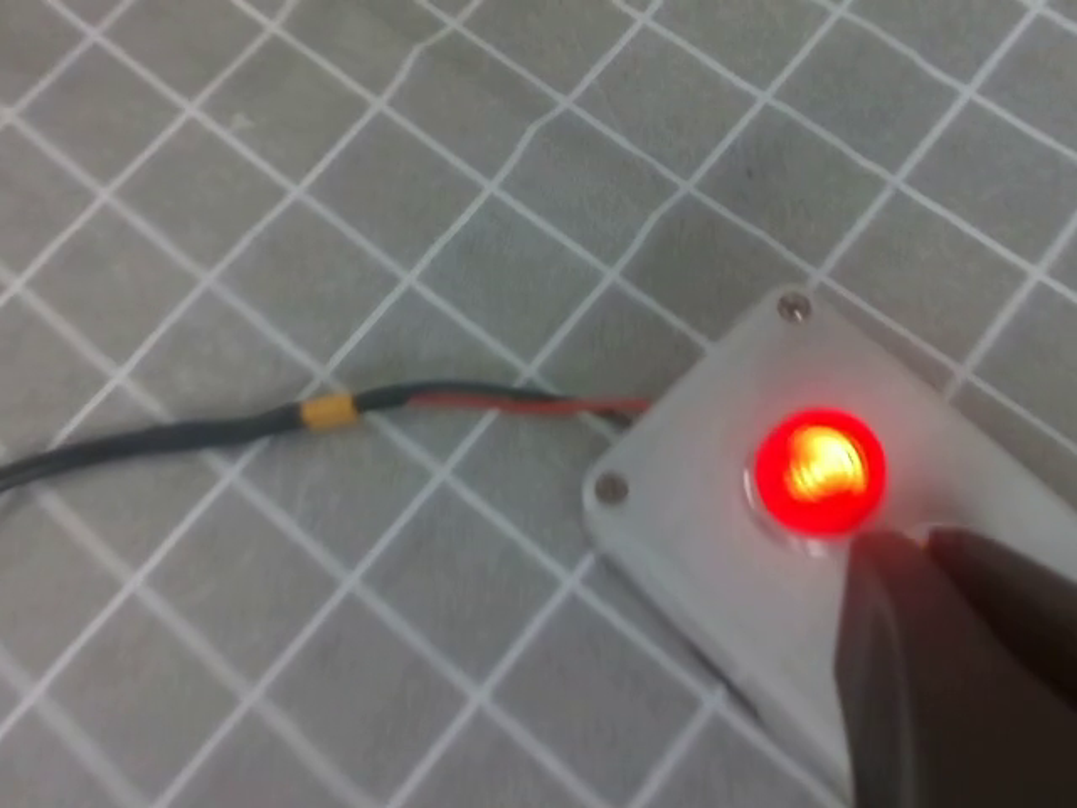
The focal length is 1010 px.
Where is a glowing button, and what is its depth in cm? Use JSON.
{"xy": [817, 473], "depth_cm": 20.9}
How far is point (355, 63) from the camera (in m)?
0.346
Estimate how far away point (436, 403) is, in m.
0.305
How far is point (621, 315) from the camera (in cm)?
31.0
